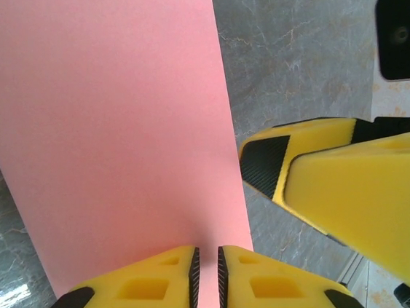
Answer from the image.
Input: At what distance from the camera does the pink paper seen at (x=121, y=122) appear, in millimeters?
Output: 86 mm
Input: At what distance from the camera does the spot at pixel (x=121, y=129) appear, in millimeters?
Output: 86 mm
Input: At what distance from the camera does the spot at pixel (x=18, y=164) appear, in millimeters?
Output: 79 mm
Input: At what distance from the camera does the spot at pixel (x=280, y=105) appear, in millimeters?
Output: 268 mm
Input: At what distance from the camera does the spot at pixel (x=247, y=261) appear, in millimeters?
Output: 80 mm
